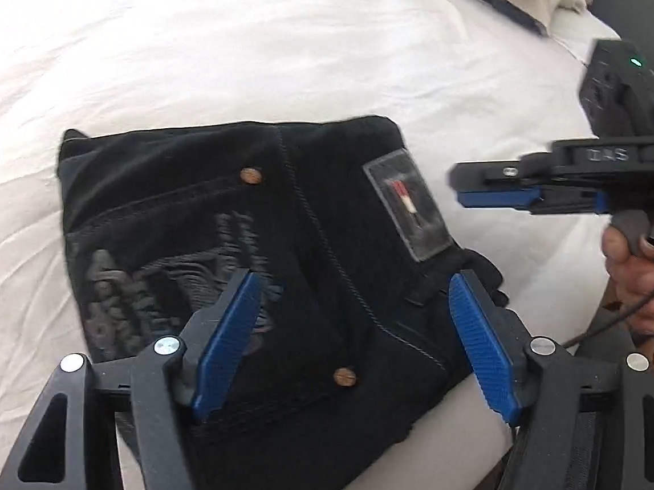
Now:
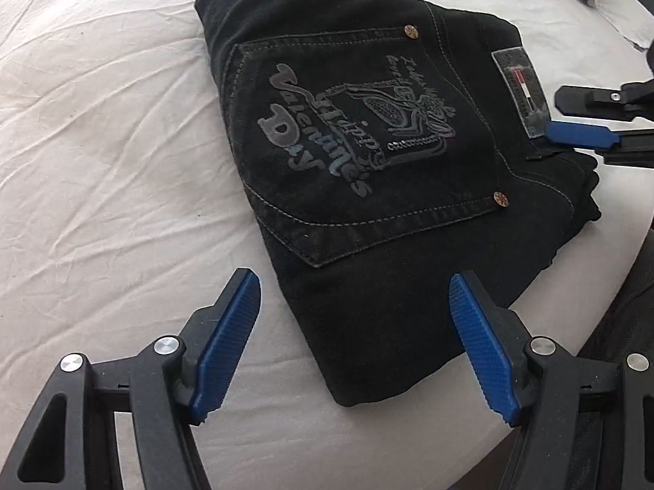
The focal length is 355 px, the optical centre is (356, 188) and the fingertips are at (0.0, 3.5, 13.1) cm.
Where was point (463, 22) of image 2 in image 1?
[325, 140]
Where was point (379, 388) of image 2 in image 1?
out of view
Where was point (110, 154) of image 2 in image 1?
[14, 333]
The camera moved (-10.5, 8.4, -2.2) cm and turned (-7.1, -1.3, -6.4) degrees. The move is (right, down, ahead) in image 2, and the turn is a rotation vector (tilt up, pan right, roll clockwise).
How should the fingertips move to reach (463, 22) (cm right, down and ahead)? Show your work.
Same point in image 1: (325, 140)
Lens distortion: too large to triangulate
Depth by eye ~ 26.4 cm
Right of the camera ~ 9.0 cm
Down from the camera ~ -13.9 cm
Offset = (right, down, depth) - fingertips = (9.0, -13.9, 26.4) - (0.0, 3.5, 13.1) = (9.0, -17.4, 13.3) cm
Would closing now pinch that exact spot? no
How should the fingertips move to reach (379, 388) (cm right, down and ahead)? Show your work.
Same point in image 1: out of view, so can't triangulate
Depth by eye ~ 16.3 cm
Right of the camera ~ 1.2 cm
Down from the camera ~ 10.4 cm
Offset = (right, down, depth) - fingertips = (1.2, 10.4, 16.3) - (0.0, 3.5, 13.1) = (1.2, 6.9, 3.2) cm
Would closing now pinch that exact spot? no
